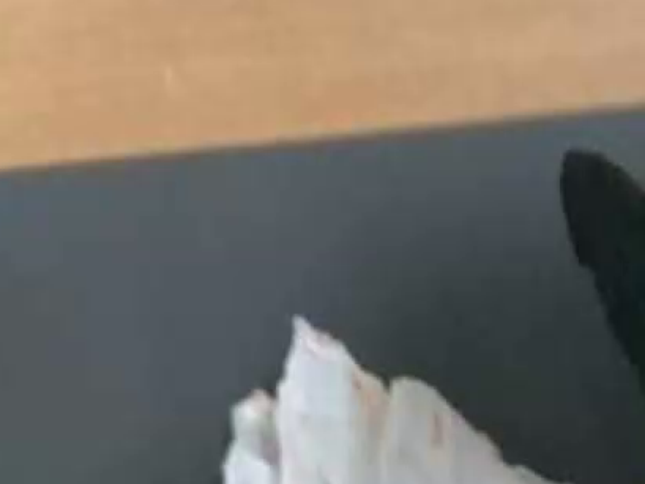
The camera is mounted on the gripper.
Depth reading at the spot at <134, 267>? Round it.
approximately 8 in
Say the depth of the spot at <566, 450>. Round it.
approximately 7 in
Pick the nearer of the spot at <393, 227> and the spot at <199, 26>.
the spot at <393, 227>
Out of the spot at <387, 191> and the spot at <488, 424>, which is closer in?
the spot at <488, 424>
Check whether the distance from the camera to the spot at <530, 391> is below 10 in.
yes
